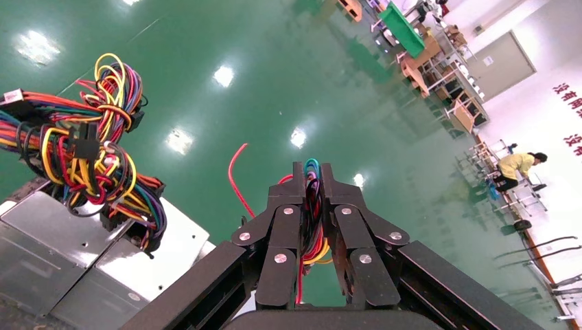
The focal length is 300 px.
Prompt: How far is the spot at 28,50 from where the picture was taken in centimeters?
Response: 120 centimetres

Prompt: How far is the spot at 534,204 from where the picture was taken in centimeters?
Response: 526 centimetres

Prompt: How far is the spot at 302,136 from where the picture was taken in centimeters?
Response: 221 centimetres

Prompt: How far is the spot at 565,304 from where the picture was taken in centimeters?
Response: 450 centimetres

Prompt: How far is the spot at 186,225 from where the picture was taken in centimeters?
Response: 30 centimetres

Prompt: How far is the spot at 566,134 from where the picture was taken in centimeters?
Response: 532 centimetres

